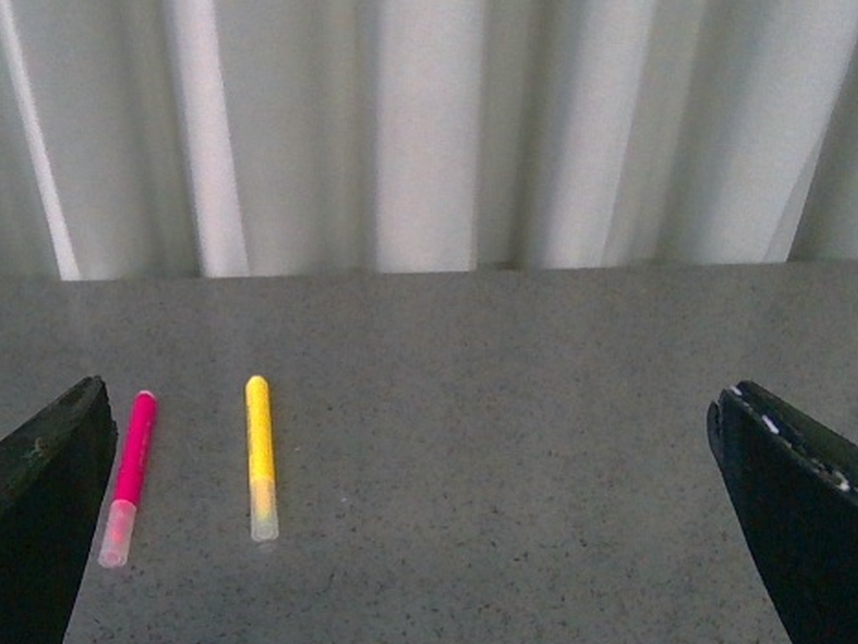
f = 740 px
1. Operator question: how far should I jog the arm left/right and up/down to center on the pink pen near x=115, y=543, in centimeters? Format: JSON Positive means right and down.
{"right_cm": -13.5, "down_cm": 28.5}
2. If the gripper moves 8 cm in the direction it points, is it still short of the pink pen, or not? Format: JSON
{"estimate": true}
